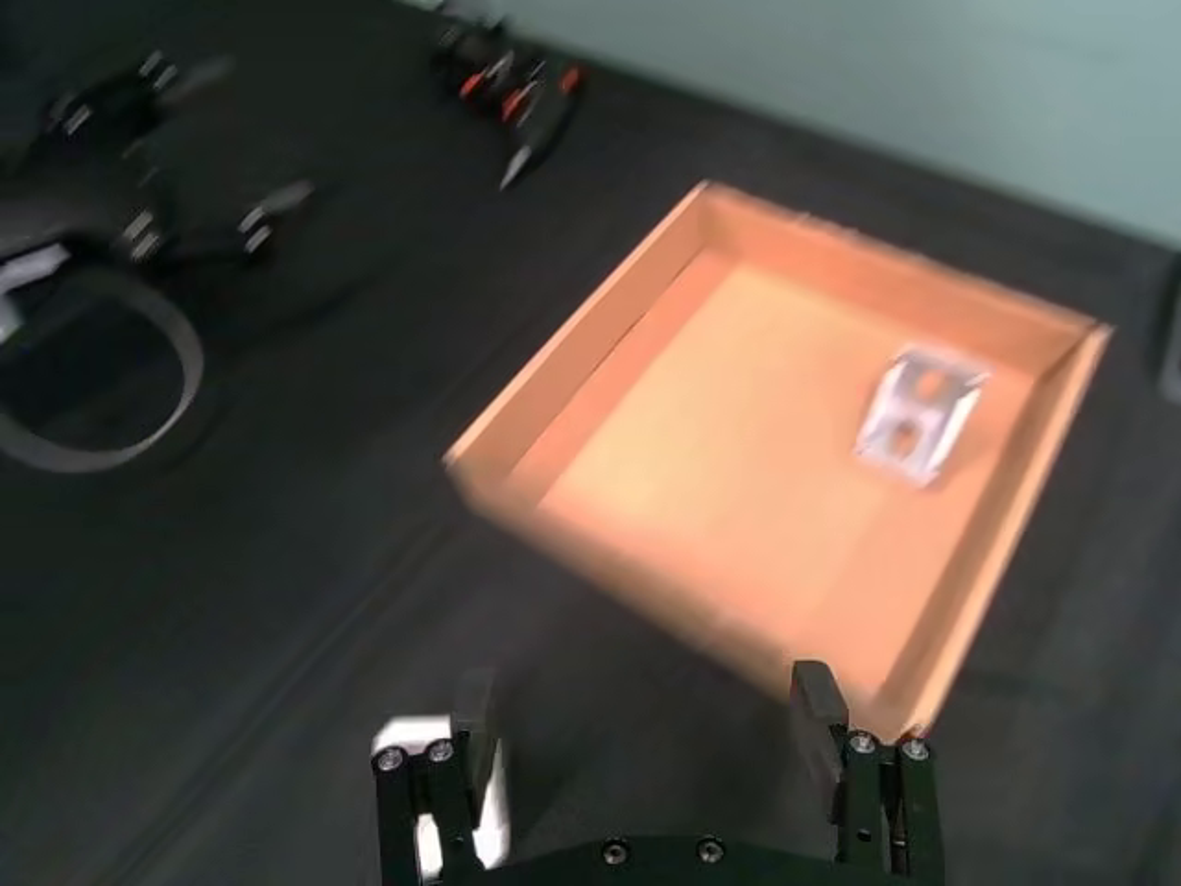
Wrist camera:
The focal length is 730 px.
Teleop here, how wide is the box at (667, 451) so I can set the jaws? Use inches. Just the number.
7.9
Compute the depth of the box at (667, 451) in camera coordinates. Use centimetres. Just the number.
33.6
